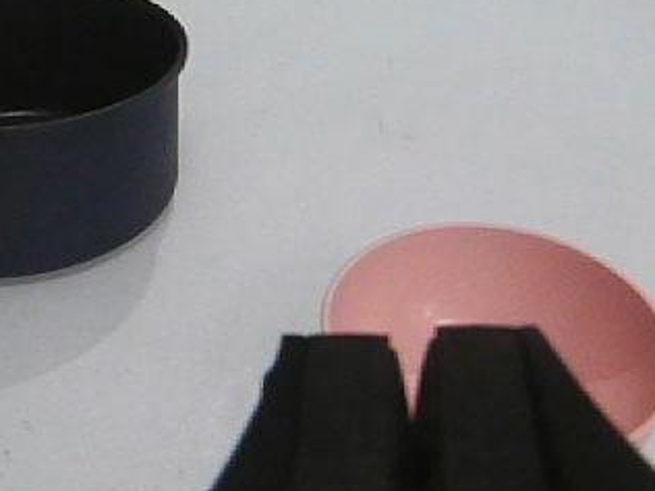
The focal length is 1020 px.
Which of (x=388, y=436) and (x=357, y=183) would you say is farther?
(x=357, y=183)

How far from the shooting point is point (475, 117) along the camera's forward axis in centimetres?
65.1

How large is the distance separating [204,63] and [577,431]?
0.619 m

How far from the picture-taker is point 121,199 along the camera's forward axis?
0.491 m

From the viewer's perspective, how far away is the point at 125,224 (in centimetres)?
50.3

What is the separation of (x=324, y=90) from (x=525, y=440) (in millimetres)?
582

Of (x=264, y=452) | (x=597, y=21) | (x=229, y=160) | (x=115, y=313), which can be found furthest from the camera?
(x=597, y=21)

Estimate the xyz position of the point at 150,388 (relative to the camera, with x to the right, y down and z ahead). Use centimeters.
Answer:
(-7.3, 5.8, 43.8)

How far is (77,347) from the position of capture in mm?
454

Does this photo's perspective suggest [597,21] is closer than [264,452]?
No

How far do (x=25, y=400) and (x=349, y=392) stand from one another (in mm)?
354

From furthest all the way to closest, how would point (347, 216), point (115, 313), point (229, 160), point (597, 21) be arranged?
point (597, 21)
point (229, 160)
point (347, 216)
point (115, 313)

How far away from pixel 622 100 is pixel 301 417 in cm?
63.2

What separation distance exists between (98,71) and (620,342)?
0.336 m

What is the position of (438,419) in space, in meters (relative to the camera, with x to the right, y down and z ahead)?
(0.010, 0.016, 0.098)

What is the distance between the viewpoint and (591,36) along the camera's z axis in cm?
76.8

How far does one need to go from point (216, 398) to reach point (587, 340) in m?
0.159

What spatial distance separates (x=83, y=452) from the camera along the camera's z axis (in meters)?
0.408

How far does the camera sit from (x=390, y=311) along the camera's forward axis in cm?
43.1

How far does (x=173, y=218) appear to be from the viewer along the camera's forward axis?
1.756 ft

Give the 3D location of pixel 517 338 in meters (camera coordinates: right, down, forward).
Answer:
(0.020, 0.010, 0.110)

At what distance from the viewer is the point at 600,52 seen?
744 mm

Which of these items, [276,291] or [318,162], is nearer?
[276,291]
